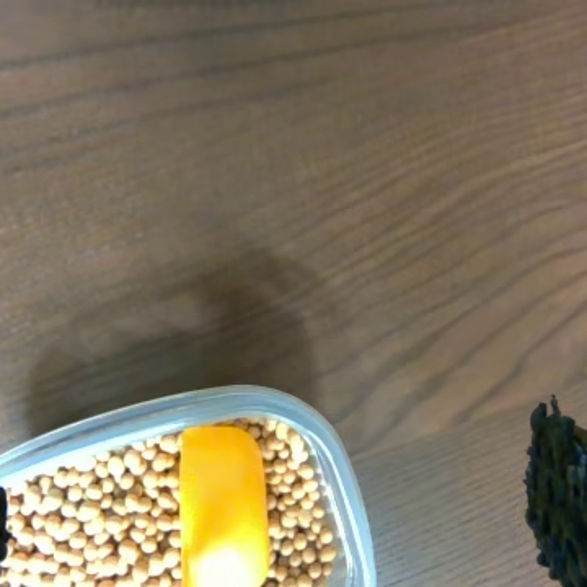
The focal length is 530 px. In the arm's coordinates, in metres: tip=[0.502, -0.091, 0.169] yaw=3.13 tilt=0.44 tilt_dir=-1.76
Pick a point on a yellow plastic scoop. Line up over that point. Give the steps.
Yellow plastic scoop: pixel (222, 462)
Where the gripper would land: (215, 360)
Error right in the picture ~ 0.001 m
Error up in the picture ~ -0.028 m
Picture right, in the arm's axes = (cos(yaw), sin(yaw)) = (cos(3.13), sin(3.13)) = (-1.000, 0.012)
Picture up, in the arm's axes = (-sin(yaw), cos(yaw)) = (-0.012, -1.000)
Move = error right * picture right + error up * picture up = 0.001 * (-1.000, 0.012) + (-0.028) * (-0.012, -1.000) = (-0.001, 0.028) m
Goal = tip + move = (0.502, -0.091) + (-0.001, 0.028) = (0.501, -0.063) m
Length of the move = sqrt((-0.001)**2 + 0.028**2) = 0.028 m
Lined up to begin with (within 0.02 m)? 0.028 >= 0.02, so no
